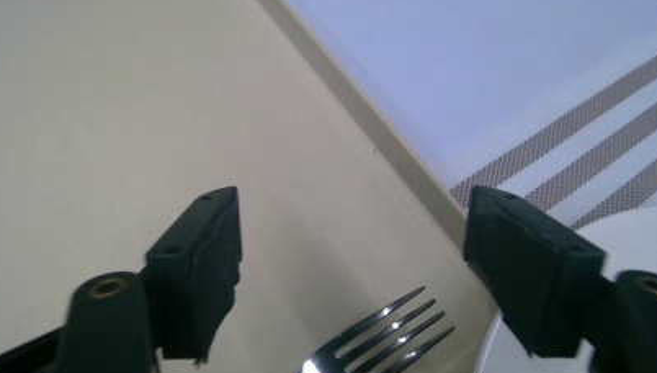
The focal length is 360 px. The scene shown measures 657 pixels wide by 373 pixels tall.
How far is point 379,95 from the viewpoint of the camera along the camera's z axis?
0.195 metres

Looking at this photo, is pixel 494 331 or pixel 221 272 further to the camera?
pixel 494 331

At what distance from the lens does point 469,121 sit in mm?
192

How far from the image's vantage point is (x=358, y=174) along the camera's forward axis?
174 mm

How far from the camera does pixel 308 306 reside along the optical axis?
0.147m

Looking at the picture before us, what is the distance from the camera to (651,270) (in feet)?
0.428

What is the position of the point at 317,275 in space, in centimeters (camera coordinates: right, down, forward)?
(-0.5, 3.8, 15.2)

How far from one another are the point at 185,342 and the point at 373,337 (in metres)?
0.094

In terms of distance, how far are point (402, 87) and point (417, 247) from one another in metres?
0.091

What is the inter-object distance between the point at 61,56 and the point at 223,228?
0.184m

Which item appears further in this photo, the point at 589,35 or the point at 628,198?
the point at 589,35

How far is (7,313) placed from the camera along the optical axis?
0.138m

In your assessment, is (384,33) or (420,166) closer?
(420,166)

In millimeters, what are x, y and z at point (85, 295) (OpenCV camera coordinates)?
(-43, 19, 61)

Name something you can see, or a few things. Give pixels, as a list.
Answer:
- fork (312, 372)

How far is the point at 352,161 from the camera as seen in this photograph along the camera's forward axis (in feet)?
0.579

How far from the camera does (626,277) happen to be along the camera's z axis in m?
0.067

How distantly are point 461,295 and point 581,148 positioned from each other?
10.8cm
